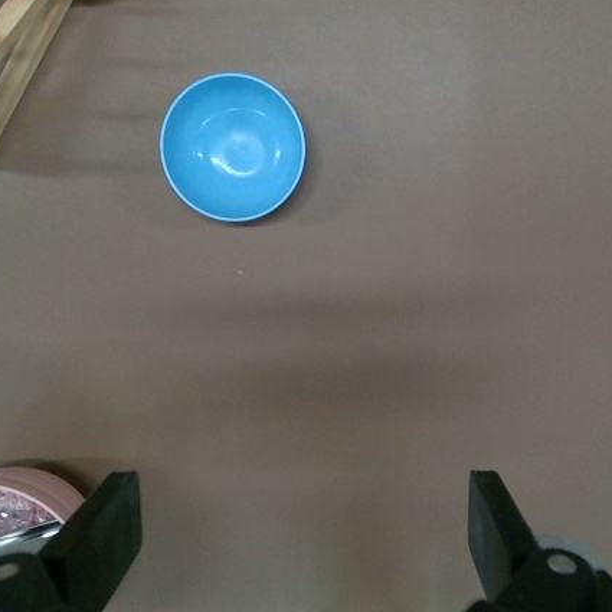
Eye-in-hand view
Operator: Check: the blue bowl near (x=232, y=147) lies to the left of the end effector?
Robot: yes
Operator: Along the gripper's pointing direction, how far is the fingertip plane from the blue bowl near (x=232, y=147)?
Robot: Close to 39.8 centimeters.
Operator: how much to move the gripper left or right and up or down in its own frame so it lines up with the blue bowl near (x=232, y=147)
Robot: The gripper should go 9.8 centimeters left and 15.1 centimeters up.
